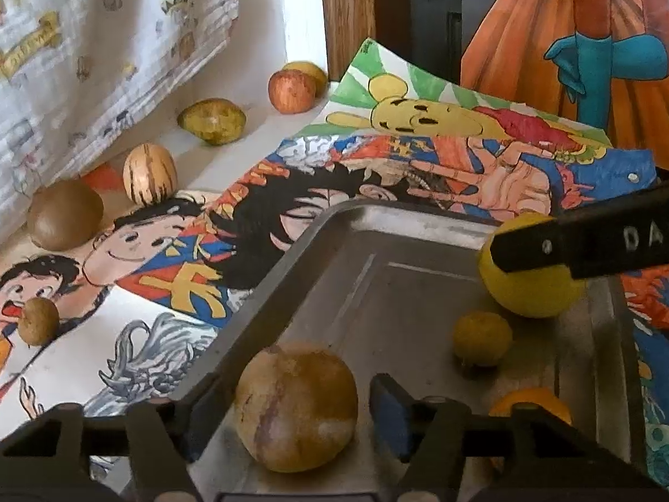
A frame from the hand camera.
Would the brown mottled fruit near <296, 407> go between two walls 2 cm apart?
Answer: No.
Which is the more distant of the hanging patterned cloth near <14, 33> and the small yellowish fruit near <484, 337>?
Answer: The hanging patterned cloth.
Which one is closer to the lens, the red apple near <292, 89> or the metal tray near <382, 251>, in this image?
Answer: The metal tray.
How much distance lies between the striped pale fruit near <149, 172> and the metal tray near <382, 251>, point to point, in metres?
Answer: 0.200 m.
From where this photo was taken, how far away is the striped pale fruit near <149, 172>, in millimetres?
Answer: 321 mm.
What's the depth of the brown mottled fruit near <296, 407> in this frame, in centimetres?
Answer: 12.7 cm.
